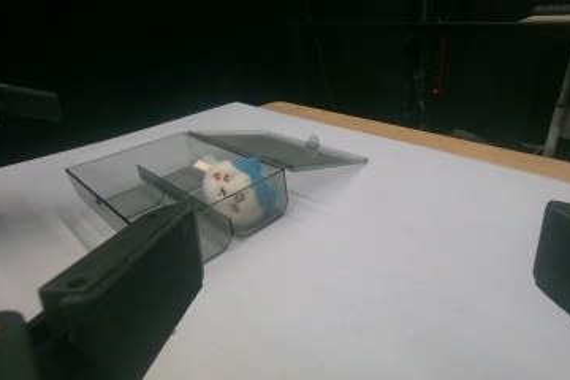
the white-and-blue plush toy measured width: 2.4 inches
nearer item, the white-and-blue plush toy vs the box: the white-and-blue plush toy
